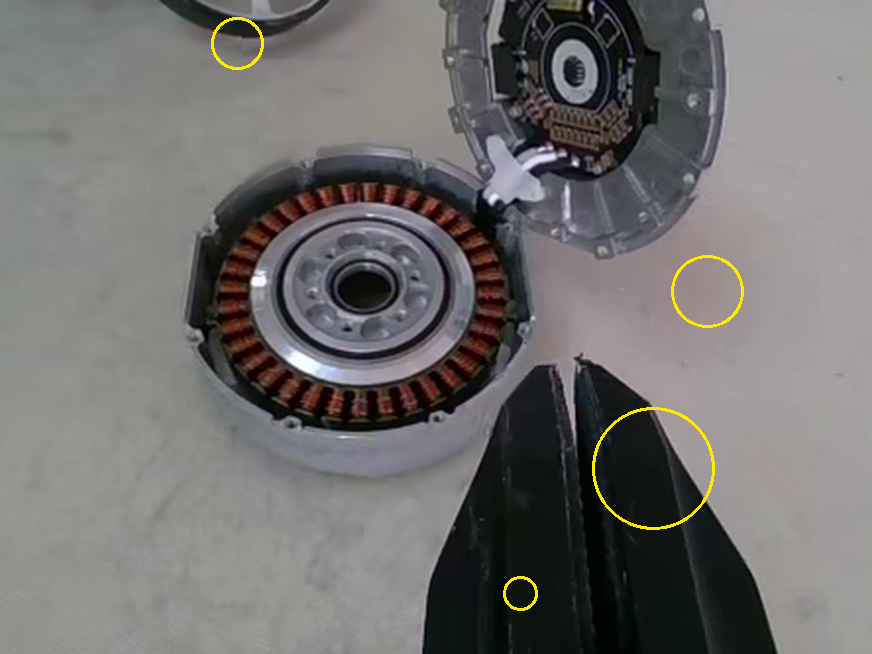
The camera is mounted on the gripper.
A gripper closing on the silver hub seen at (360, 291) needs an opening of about 0.06 m.
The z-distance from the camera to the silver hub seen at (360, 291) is 0.21 m.
